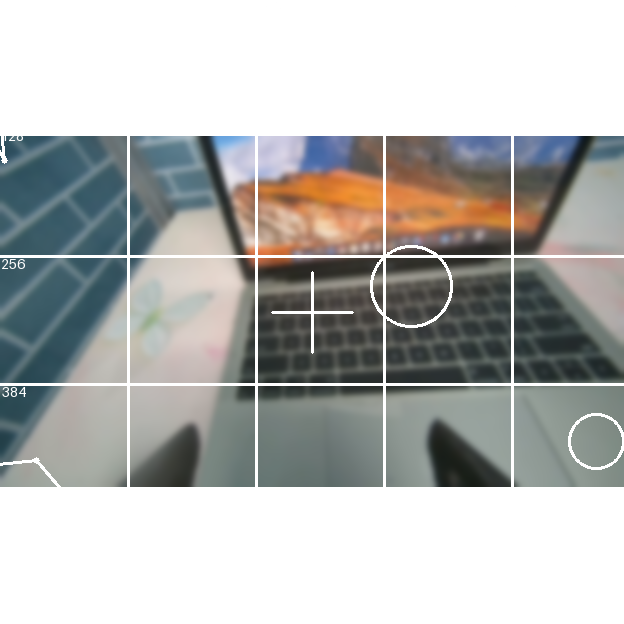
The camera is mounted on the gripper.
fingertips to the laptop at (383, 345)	11 cm.
